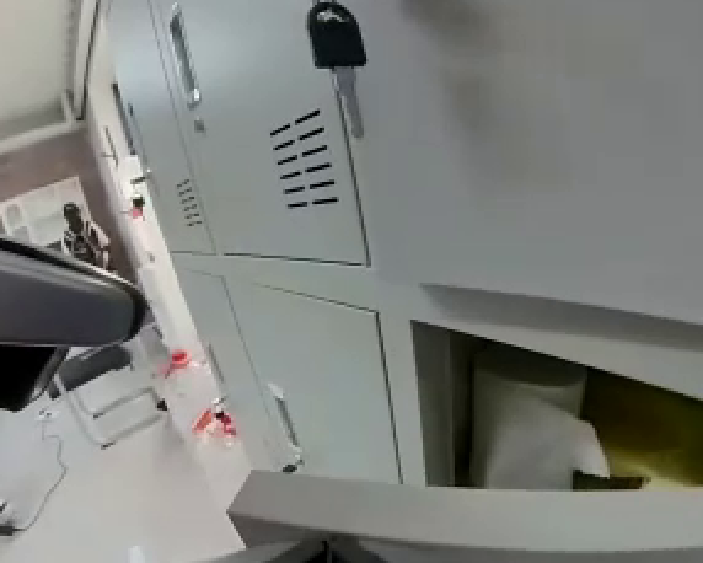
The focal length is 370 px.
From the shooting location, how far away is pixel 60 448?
74.64 inches

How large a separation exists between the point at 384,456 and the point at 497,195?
233 mm

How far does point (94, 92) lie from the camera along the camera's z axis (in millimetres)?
3252

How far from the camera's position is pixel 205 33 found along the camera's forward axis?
27.8 centimetres

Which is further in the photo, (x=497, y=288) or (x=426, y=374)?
(x=426, y=374)

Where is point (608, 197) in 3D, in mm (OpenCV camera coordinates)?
(85, -30, 112)

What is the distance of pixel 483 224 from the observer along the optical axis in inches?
6.11

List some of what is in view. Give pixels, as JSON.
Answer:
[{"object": "key", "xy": [335, 33]}]

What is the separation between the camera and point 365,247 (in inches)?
8.79

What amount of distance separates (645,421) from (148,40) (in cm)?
63.4

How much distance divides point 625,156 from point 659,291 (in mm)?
45

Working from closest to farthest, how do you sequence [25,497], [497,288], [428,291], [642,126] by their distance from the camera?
[642,126]
[497,288]
[428,291]
[25,497]

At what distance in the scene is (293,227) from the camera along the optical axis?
27.9cm

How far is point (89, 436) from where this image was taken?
6.161 feet

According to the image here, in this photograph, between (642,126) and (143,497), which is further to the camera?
(143,497)

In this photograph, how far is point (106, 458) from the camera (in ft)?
5.75

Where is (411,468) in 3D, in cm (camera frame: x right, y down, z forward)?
(4.8, 14.2, 25.9)

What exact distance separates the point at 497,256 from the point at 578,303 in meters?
0.04
